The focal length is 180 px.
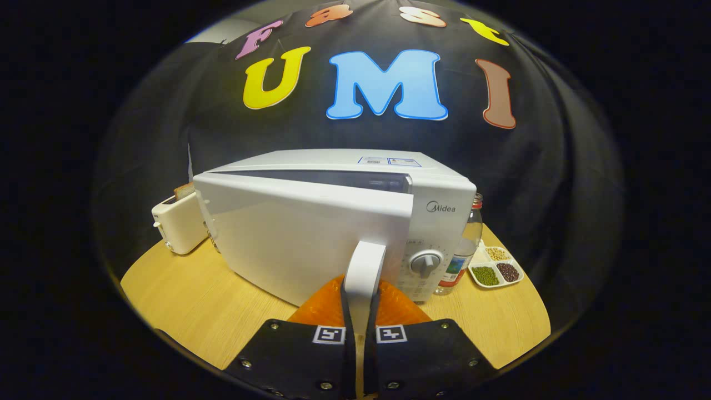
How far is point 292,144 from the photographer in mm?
535

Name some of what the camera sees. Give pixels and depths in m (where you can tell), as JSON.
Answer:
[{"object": "clear bottle", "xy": [466, 244]}, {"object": "round pale wood worktop", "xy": [194, 294]}, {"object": "white microwave", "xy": [439, 189], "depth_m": 0.150}, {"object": "cream toaster", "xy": [178, 222]}]

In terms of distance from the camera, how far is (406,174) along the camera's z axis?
166mm

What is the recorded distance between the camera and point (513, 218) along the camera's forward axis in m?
0.452

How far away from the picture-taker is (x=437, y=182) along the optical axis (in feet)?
0.491

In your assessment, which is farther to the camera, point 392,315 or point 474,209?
point 474,209

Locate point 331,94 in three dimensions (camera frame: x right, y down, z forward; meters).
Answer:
(-0.088, -0.389, 0.442)

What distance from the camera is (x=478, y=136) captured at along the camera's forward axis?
400 mm

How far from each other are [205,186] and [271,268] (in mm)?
148

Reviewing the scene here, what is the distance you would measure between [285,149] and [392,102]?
378mm

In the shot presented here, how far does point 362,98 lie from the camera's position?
43.3 cm

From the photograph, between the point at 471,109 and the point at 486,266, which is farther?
the point at 471,109

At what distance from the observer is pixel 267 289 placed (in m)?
0.242

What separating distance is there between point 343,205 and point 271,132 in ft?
1.916

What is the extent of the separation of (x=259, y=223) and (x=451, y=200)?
0.595ft

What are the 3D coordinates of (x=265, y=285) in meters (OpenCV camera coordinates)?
(-0.150, 0.140, 0.233)

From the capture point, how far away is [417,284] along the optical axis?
219 mm

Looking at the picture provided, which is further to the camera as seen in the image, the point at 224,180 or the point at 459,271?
the point at 459,271
